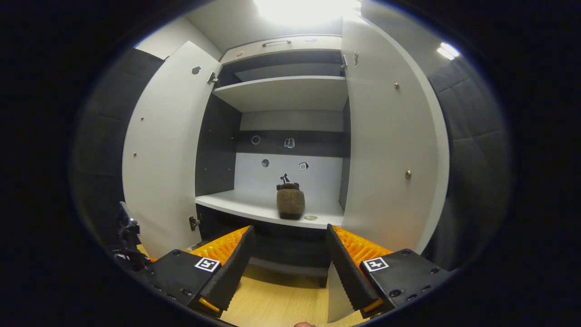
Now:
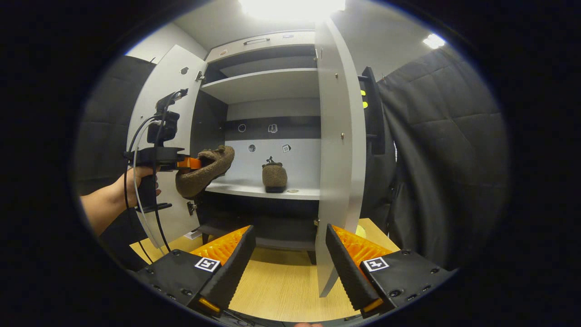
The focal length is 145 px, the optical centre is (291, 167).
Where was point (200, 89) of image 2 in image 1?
[212, 92]
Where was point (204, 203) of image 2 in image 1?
[207, 219]
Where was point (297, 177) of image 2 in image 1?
[316, 200]
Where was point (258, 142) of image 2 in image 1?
[273, 157]
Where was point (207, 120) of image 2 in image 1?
[218, 128]
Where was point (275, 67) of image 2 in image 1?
[295, 75]
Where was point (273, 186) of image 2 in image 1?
[289, 213]
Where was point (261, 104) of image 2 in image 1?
[278, 114]
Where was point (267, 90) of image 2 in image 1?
[287, 99]
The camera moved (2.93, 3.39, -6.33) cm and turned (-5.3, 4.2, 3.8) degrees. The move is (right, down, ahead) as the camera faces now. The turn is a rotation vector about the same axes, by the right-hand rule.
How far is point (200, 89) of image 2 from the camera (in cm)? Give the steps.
Match in image 1: (212, 92)
Lens distortion: too large to triangulate
Depth by eye ≈ 43.8 cm
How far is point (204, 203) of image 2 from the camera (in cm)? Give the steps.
Match in image 1: (207, 219)
Lens distortion: too large to triangulate
Depth by eye ≈ 50.2 cm
